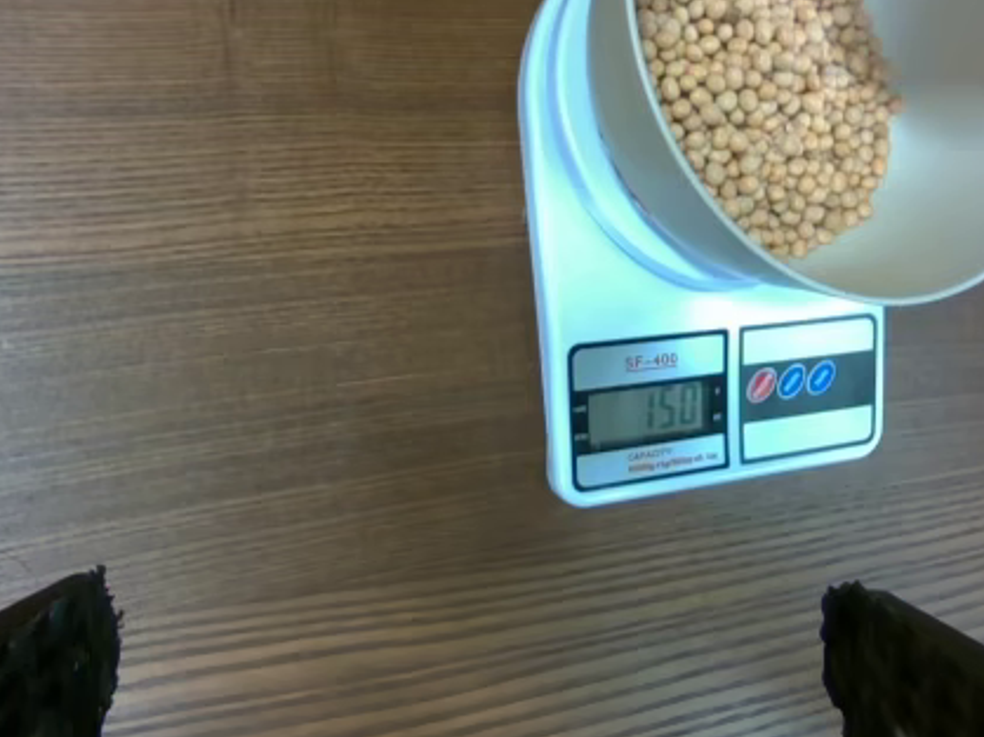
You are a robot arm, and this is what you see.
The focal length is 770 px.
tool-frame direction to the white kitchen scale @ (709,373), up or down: Down.
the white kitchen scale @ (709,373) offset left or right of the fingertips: Right by 0.085 metres.
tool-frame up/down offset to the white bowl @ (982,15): Up by 0.061 metres.
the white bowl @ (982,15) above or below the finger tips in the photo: Above.
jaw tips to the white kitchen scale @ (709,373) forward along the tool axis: 0.189 metres.
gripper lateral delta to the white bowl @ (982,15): Right by 0.173 metres.
